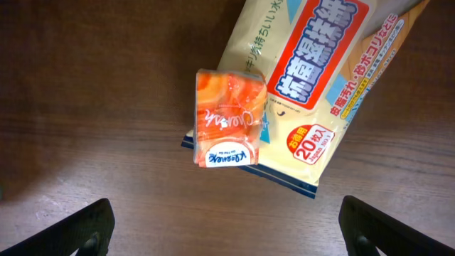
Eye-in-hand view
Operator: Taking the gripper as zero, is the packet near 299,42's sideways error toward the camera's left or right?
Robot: Right
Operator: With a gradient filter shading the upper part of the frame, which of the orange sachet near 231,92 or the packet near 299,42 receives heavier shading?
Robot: The packet
